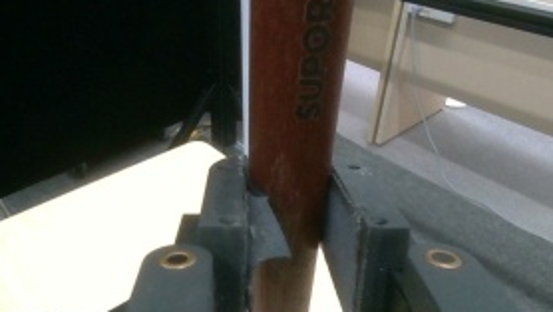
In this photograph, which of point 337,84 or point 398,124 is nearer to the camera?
point 337,84

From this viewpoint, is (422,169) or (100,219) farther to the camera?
(422,169)

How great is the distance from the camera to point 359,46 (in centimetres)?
187.5

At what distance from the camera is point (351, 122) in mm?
2173

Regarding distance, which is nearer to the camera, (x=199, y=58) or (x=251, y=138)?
(x=251, y=138)

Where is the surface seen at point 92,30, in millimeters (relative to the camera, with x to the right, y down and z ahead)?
(-471, -321, 1074)

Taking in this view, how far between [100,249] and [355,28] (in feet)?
5.158

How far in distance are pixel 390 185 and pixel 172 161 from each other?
4.059ft

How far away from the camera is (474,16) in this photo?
3.440 feet

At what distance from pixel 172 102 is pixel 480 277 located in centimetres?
139.1

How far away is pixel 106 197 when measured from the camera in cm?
62.5

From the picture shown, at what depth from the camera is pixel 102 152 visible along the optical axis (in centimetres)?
125.4

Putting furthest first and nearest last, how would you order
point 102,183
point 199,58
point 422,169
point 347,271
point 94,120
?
point 422,169 → point 199,58 → point 94,120 → point 102,183 → point 347,271

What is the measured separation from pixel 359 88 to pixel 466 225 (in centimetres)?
110.8

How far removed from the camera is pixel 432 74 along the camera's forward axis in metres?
1.696

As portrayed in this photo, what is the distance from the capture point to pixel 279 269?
0.098 meters

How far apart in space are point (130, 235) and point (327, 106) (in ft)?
1.750

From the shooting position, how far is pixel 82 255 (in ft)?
1.742

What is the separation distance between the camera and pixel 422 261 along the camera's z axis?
72mm

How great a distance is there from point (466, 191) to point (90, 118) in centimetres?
141.5

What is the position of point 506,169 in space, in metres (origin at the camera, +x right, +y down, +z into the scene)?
(0.961, 0.059, 1.888)

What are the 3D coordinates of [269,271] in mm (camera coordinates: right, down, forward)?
(-2, 26, 99)

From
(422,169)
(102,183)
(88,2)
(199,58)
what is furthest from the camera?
(422,169)
